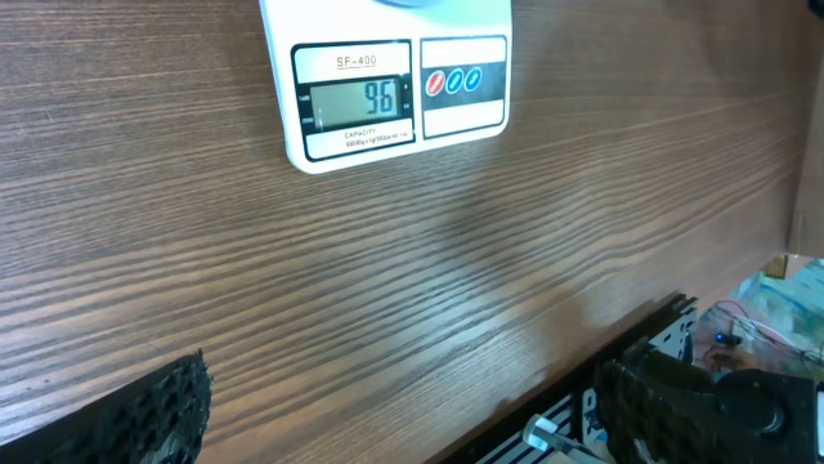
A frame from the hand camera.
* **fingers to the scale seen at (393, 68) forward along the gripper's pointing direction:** 165 millimetres
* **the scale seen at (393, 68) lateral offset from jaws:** 10 millimetres left
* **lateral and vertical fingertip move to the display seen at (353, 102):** 30 millimetres left, then 38 millimetres up
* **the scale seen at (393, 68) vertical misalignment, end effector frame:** 53 millimetres up
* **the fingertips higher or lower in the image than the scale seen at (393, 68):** lower
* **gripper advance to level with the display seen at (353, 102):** 150 millimetres
